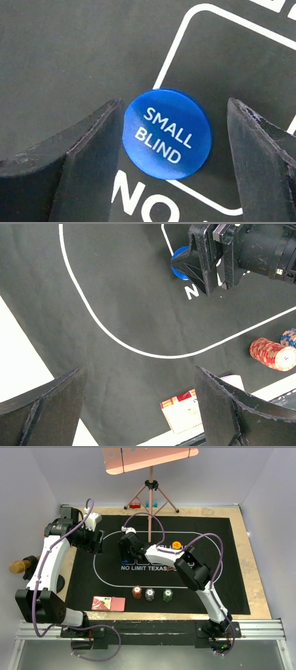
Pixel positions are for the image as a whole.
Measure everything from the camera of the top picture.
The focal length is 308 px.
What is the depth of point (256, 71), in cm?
14.7
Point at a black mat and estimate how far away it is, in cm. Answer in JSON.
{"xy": [47, 0], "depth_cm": 17.3}
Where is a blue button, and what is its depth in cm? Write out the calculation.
Pixel: (166, 134)
Opposite edges: (162, 179), (172, 90)
Span in pixels = √((172 − 162)² + (179 − 90)²) = 90 px
Actual span ≈ 4.8 cm
Depth = focal length × actual span / span in pixels = 308 × 4.8 / 90 = 16.4 cm
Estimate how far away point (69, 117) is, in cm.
17.8
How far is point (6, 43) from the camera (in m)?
0.184
